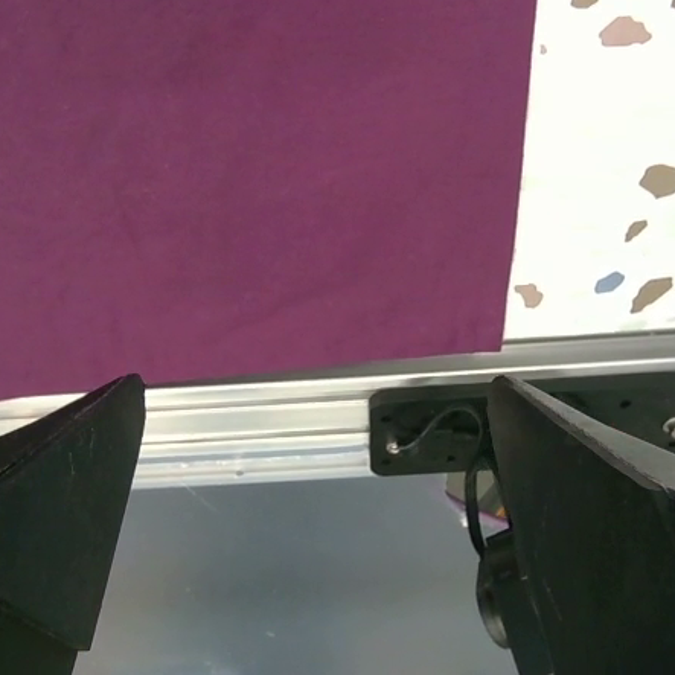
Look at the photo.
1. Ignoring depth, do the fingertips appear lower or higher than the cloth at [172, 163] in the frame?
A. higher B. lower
B
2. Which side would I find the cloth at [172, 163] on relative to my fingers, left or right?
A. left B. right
A
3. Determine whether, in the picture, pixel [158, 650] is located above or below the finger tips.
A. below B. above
A
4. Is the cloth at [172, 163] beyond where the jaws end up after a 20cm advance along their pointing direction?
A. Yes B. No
B
